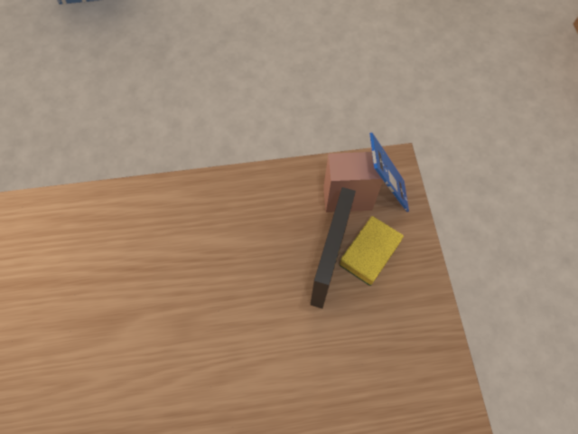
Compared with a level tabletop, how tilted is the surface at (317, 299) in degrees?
Approximately 90 degrees.

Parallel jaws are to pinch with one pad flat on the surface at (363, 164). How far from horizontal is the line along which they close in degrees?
Approximately 90 degrees.

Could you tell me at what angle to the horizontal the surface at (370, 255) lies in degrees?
Approximately 0 degrees.

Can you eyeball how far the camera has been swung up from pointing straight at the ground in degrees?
Approximately 24 degrees.

